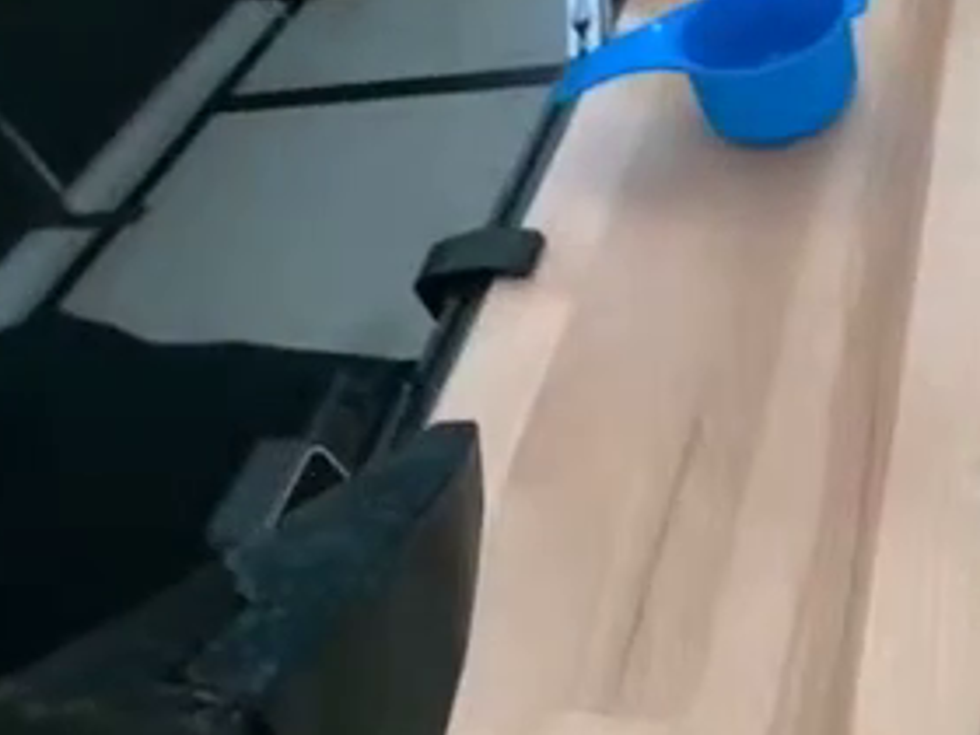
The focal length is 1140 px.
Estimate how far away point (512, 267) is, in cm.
50.0
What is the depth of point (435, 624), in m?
0.09
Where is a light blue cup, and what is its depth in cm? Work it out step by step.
Pixel: (754, 36)
Edges: (622, 35), (854, 68)
Size in pixels = √((854 - 622)² + (68 - 35)²) = 234 px
True size ≈ 10.8 cm
Depth = focal length × true size / size in pixels = 1140 × 10.8 / 234 = 52.6 cm
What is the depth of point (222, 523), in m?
0.37
